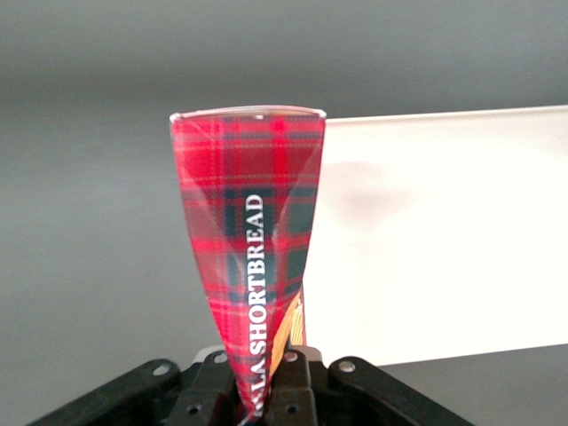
The box seen at <253, 257> vs the spot at <135, 274>, which is nearer the lens?
a) the box seen at <253, 257>
b) the spot at <135, 274>
-> a
Checking: how far is the tray seen at <444, 240> from my camera right now?
a) 0.255 m
b) 0.373 m
c) 0.547 m
-> b
Estimate depth: the spot at <92, 27>.
a) 0.319 m
b) 0.173 m
c) 0.094 m
-> a
